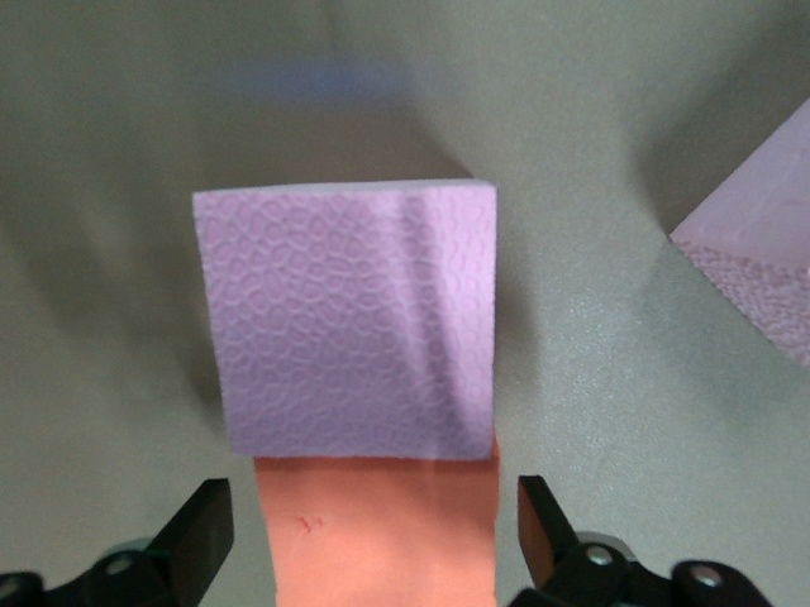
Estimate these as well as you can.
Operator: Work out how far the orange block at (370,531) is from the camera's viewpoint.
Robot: Approx. 130 millimeters
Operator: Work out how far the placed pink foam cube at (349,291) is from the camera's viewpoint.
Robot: Approx. 103 millimeters
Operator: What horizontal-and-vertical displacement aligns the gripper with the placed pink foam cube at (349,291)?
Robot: 2 millimeters to the left and 69 millimeters up
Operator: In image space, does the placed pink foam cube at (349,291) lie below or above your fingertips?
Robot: Above
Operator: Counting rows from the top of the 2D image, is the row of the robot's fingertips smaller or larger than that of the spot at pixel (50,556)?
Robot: Smaller
